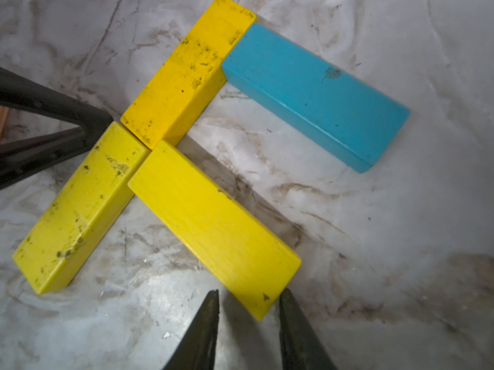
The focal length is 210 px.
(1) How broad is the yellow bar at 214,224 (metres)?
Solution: Measured across, the yellow bar at 214,224 comes to 0.030 metres.
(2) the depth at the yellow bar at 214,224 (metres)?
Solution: Seen from the camera, the yellow bar at 214,224 lies at a depth of 0.095 metres.
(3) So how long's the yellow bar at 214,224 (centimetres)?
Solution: Along its longest axis, the yellow bar at 214,224 measures 8.8 centimetres.
